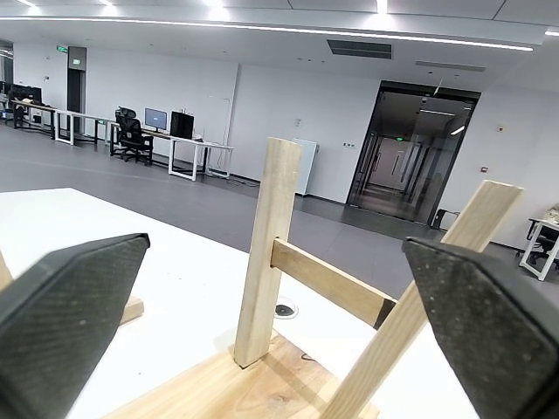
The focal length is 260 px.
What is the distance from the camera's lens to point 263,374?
0.24 meters

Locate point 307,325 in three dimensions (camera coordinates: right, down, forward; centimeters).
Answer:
(4.0, 13.9, 36.5)

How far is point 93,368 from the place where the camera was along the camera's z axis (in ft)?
0.22

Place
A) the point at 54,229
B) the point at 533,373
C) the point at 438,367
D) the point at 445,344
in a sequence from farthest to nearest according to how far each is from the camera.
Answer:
the point at 54,229
the point at 438,367
the point at 445,344
the point at 533,373

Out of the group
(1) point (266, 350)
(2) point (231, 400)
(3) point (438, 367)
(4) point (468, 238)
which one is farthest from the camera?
(3) point (438, 367)

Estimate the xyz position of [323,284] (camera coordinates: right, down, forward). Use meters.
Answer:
(0.037, 0.049, 0.215)

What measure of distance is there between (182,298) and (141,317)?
6.0cm

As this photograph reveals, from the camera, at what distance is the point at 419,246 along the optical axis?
8.1 centimetres

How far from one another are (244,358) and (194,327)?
0.10 meters

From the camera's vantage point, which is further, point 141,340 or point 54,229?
point 54,229

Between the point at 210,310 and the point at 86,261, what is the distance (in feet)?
1.02

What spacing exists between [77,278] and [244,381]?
0.21m

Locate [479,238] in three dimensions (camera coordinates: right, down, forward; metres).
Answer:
(0.111, 0.008, 0.146)

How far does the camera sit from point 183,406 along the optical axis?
20.1cm

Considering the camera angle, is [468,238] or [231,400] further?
[231,400]

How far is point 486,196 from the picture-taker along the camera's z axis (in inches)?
5.66

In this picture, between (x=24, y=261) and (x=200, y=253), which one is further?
(x=200, y=253)

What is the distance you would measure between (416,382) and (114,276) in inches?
13.78

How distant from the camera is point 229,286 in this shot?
418 millimetres

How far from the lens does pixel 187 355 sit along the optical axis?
27.4 centimetres

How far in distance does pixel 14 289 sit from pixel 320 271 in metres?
0.19

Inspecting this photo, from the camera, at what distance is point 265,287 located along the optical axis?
24.6cm

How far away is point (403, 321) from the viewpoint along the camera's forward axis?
17.1 centimetres
